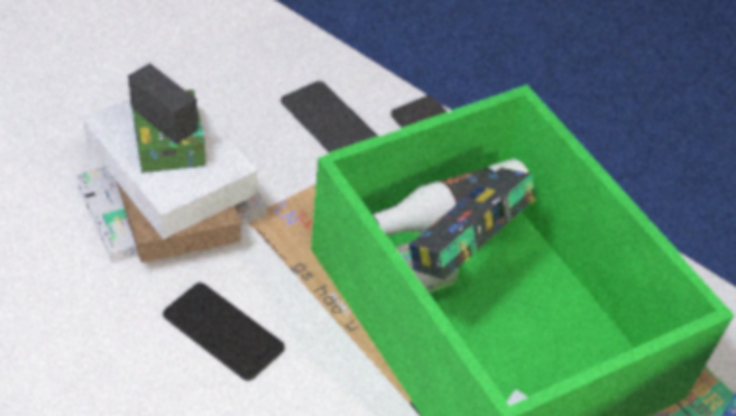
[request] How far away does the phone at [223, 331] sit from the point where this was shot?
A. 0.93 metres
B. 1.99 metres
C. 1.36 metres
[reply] C
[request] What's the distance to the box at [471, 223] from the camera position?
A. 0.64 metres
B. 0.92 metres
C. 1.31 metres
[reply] C
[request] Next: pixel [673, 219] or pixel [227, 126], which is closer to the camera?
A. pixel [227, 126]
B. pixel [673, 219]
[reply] A
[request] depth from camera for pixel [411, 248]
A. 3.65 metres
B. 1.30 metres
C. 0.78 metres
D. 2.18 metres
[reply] B
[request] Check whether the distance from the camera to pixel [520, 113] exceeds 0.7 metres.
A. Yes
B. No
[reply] A
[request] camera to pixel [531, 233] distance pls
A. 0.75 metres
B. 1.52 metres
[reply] B
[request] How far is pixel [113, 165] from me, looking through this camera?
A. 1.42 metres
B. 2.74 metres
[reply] A
